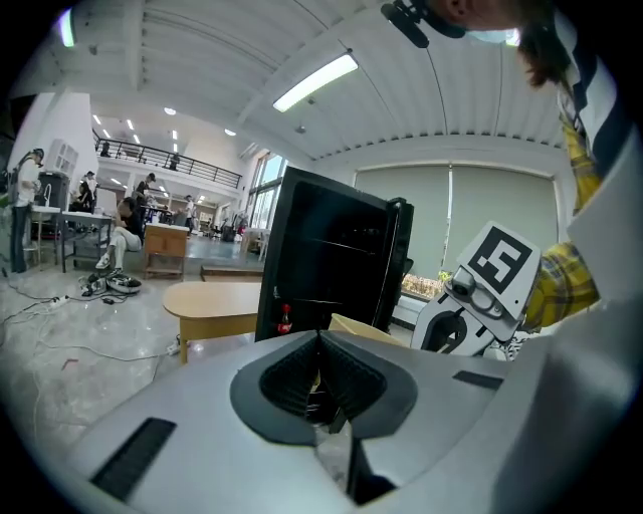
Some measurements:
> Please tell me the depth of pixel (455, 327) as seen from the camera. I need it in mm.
approx. 146 mm
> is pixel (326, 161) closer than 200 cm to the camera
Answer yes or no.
no
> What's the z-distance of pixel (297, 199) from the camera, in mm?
approx. 454 mm
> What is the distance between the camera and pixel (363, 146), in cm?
approx. 237.1 cm
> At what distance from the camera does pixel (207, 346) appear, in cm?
approx. 86.2 cm
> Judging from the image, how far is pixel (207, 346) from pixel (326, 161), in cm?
approx. 355.2 cm
